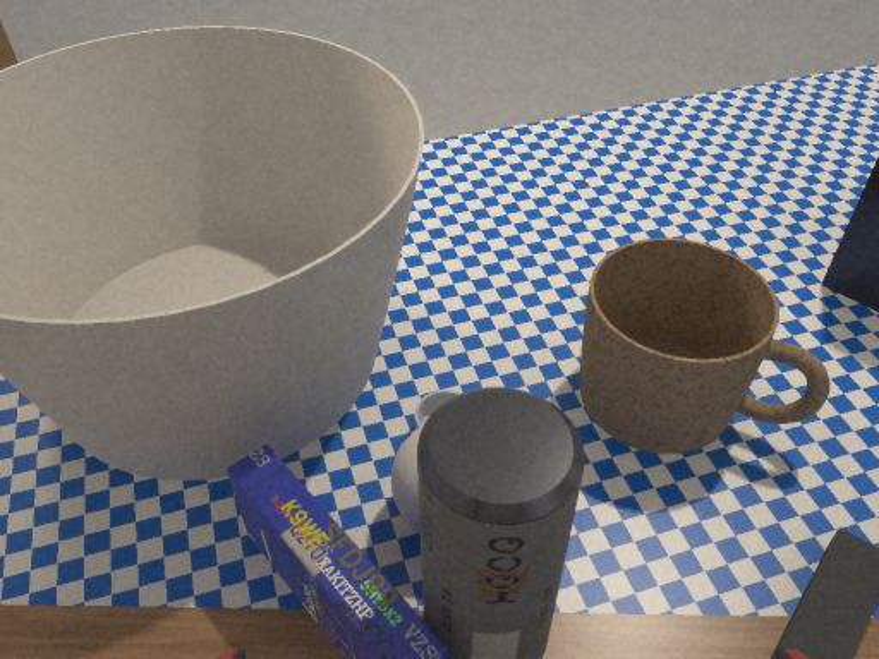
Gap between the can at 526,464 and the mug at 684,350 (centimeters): 9.6
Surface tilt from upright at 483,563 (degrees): 0
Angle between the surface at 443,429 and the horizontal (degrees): 1
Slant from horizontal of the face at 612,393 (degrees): 87
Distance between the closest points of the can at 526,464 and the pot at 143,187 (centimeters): 7.9
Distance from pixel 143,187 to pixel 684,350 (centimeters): 34.2
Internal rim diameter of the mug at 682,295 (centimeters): 8.6
